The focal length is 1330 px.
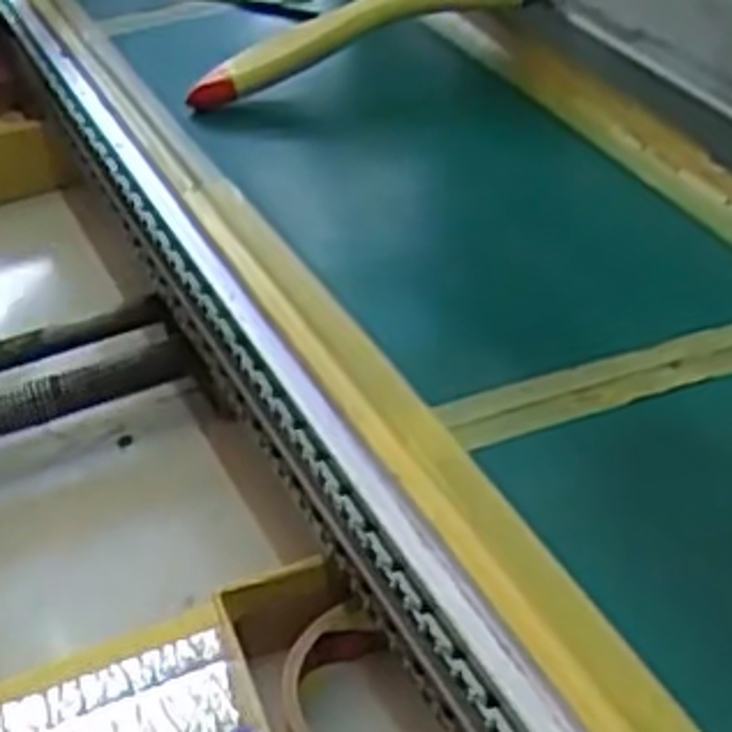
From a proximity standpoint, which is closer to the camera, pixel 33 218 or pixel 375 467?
pixel 375 467

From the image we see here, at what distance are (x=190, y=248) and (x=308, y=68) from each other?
13.0 centimetres

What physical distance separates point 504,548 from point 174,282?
237 mm

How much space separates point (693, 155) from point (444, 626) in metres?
0.257

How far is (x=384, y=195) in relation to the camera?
22.46 inches

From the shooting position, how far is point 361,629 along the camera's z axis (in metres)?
0.469

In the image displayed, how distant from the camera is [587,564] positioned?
1.253 ft

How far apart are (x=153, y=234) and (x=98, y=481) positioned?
117mm

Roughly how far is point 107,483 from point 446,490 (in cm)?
24.2

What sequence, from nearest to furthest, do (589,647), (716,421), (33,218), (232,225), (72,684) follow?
(589,647) < (716,421) < (72,684) < (232,225) < (33,218)

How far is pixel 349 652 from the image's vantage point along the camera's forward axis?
1.539 feet

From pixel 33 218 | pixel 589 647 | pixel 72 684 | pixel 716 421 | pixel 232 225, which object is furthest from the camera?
pixel 33 218

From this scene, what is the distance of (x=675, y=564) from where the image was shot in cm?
38.1

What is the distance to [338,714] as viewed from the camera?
45.5cm

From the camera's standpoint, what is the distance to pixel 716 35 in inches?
26.82

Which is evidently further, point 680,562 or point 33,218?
point 33,218

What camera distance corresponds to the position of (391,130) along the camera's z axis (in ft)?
2.047

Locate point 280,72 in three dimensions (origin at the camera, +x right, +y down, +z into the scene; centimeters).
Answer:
(-4.0, -13.8, 63.1)

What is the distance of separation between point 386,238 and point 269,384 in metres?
0.091

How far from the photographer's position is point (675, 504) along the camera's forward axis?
401 mm

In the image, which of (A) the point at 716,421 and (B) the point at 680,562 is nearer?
(B) the point at 680,562

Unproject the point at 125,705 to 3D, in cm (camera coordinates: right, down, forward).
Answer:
(-8.8, 12.5, 48.3)

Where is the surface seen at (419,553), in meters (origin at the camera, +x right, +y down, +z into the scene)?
(0.016, 0.055, 0.395)
